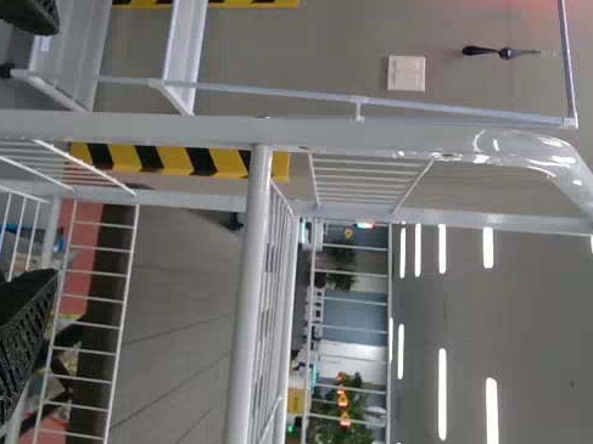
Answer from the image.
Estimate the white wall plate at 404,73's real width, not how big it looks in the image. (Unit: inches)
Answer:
Roughly 5.0 inches
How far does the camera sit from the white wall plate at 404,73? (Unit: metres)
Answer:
Roughly 1.572 metres
